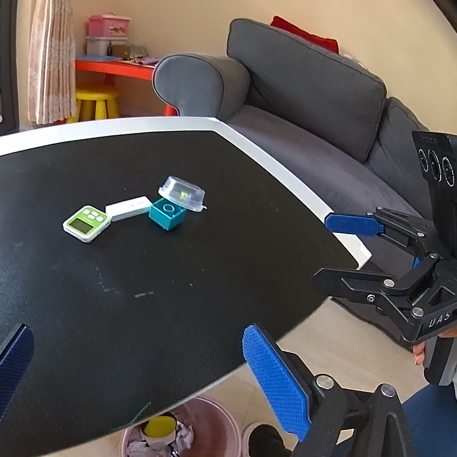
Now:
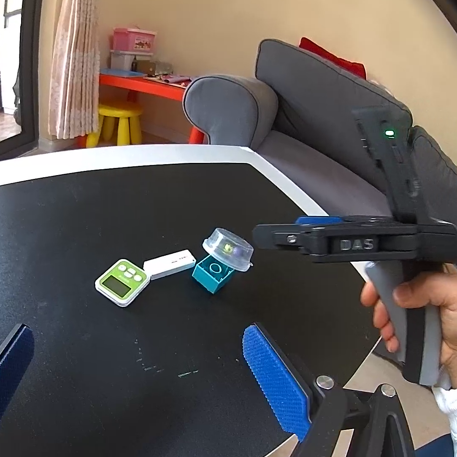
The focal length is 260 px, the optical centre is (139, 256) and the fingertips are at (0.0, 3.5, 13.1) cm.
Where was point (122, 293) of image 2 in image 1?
[85, 231]
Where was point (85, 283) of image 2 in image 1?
[55, 226]
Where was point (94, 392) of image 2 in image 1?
[60, 311]
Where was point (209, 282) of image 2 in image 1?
[162, 219]
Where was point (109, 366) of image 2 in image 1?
[73, 289]
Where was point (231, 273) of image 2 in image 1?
[183, 211]
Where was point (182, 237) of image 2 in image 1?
[142, 188]
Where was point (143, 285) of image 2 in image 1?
[105, 225]
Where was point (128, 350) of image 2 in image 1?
[90, 276]
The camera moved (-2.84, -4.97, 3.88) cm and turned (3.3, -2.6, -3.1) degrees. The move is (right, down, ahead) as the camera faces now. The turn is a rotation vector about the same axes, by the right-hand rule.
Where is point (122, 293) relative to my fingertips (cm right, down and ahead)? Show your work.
Match in image 1: (85, 231)
Lens distortion: small
With the camera's turn undone = (85, 231) rotated by (-3.3, 2.6, 3.1) degrees = (98, 244)
Parallax in y = 244 − 293 = -49 px
Pixels from centre = 244 − 256 = -12 px
Depth = (focal length × move down − pixels from centre × move ahead) / parallax = (260 × (-4.97) − (-12) × 3.88) / (-49) = (-1292.2 − (-46.56)) / (-49) = -1245.64 / (-49) = 25.4 cm
Right of the camera = (x − centre x) × depth / focal length = (122 − 139) × 25.4 / 260 = -1.7 cm
Down from the camera = (y − centre y) × depth / focal length = (293 − 256) × 25.4 / 260 = 3.6 cm
From the fingertips = (right, down, depth) − fingertips = (-1.7, 3.6, 25.4) − (0.0, 3.5, 13.1) = (-1.7, 0.1, 12.3) cm
Between the fingers? no
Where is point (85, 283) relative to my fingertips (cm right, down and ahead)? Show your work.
Match in image 1: (55, 226)
Lens distortion: small
With the camera's turn undone = (55, 226) rotated by (-3.3, 2.6, 3.1) degrees = (70, 237)
Parallax in y = 237 − 283 = -46 px
Pixels from centre = 237 − 256 = -19 px
Depth = (focal length × move down − pixels from centre × move ahead) / parallax = (260 × (-4.97) − (-19) × 3.88) / (-46) = (-1292.2 − (-73.72)) / (-46) = -1218.48 / (-46) = 26.5 cm
Right of the camera = (x − centre x) × depth / focal length = (85 − 139) × 26.5 / 260 = -5.5 cm
Down from the camera = (y − centre y) × depth / focal length = (283 − 256) × 26.5 / 260 = 2.8 cm
From the fingertips = (right, down, depth) − fingertips = (-5.5, 2.8, 26.5) − (0.0, 3.5, 13.1) = (-5.5, -0.7, 13.4) cm
Between the fingers? no
